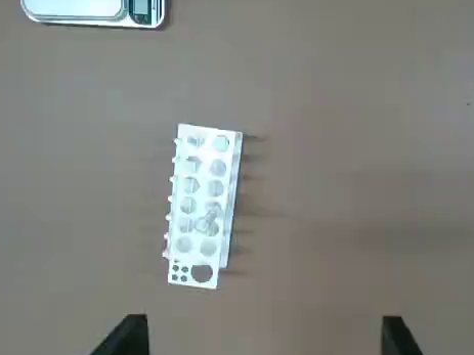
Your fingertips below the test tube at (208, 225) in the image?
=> Yes
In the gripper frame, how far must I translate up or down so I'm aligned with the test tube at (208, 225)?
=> Down: 4.4 cm
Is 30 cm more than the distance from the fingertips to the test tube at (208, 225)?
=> No
